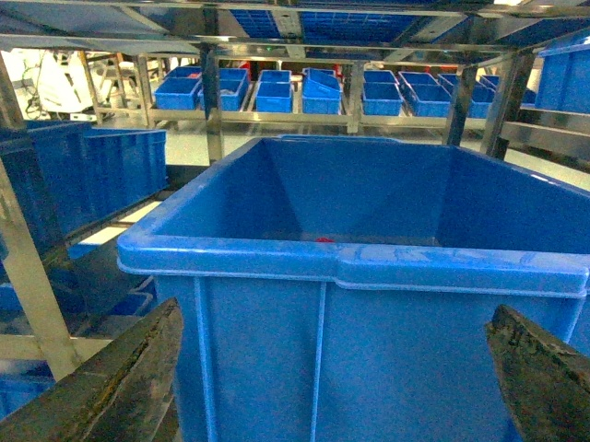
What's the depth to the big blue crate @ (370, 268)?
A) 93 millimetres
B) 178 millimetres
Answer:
B
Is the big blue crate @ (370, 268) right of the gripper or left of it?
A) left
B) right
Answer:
B
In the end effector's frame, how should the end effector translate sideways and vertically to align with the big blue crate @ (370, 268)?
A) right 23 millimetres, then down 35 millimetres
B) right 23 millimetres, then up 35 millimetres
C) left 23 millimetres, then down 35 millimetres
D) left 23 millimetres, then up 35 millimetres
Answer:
A
